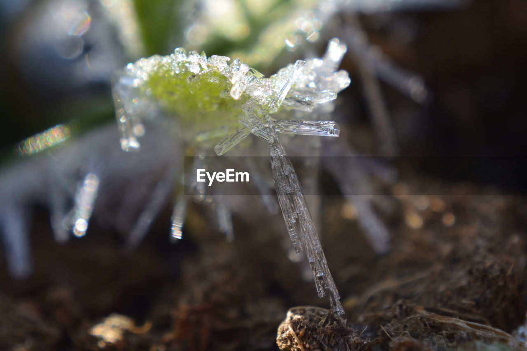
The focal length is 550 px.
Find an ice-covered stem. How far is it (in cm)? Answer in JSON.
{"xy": [301, 221], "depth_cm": 4.5}
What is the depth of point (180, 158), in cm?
6.2
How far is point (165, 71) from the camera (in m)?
0.05
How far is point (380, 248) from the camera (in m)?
0.06
